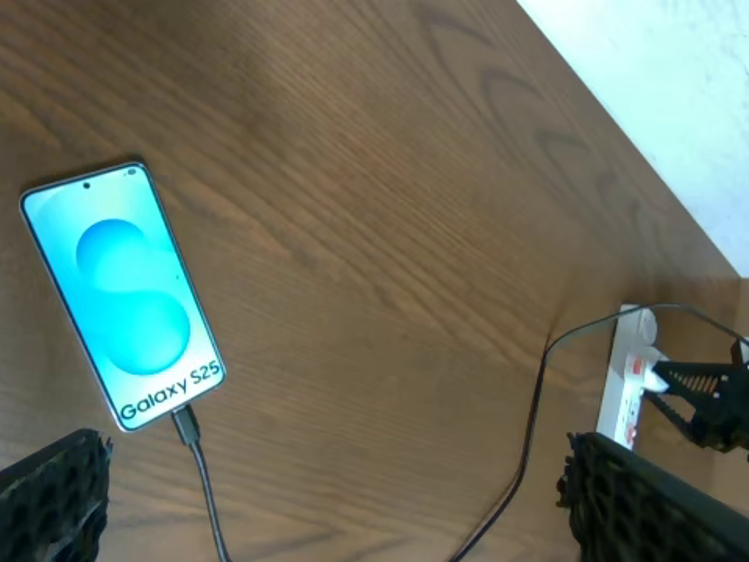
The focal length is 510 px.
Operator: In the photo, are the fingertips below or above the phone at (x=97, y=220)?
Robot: below
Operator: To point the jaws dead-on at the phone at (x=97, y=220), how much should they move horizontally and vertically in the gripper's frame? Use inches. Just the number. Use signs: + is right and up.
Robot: (-5.2, -0.8)
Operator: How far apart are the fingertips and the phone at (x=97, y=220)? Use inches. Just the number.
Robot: 9.3
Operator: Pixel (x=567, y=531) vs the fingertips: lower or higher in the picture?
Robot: lower
